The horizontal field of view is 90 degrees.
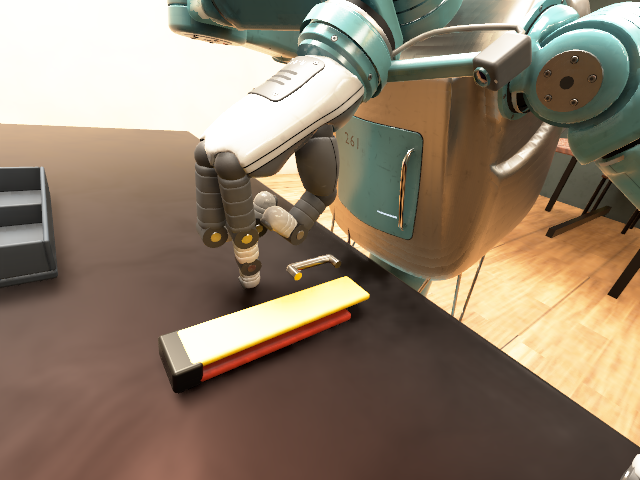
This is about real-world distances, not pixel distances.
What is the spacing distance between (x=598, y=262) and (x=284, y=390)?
3042 mm

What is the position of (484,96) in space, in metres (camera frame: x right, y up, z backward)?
(0.192, 0.168, -0.373)

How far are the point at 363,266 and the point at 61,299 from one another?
213mm

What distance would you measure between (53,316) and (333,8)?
23.4 centimetres

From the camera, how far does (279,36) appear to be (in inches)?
18.87

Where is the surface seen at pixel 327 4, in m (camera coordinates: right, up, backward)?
(0.004, 0.136, -0.184)

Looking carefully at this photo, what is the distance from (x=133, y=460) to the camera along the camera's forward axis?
0.123m

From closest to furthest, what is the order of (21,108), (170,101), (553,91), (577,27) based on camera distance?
(577,27) < (553,91) < (21,108) < (170,101)

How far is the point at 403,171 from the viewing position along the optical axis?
1.522ft

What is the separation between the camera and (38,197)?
283mm

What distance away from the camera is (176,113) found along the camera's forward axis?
226.8cm

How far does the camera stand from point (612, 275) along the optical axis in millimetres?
2202

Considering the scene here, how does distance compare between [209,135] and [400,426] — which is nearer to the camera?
[400,426]

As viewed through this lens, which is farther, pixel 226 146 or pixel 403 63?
pixel 403 63

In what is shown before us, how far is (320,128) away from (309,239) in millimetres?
140

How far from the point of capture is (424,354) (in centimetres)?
19.8

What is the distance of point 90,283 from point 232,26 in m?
0.290

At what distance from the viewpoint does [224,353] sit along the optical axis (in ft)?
0.515

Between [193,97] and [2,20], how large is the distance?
97.4 cm

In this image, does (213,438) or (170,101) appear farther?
(170,101)

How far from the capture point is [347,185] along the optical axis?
2.035 ft

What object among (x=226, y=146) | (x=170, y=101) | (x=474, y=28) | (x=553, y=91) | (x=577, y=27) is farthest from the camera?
(x=170, y=101)

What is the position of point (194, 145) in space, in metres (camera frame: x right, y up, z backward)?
(-0.217, 0.164, -0.553)
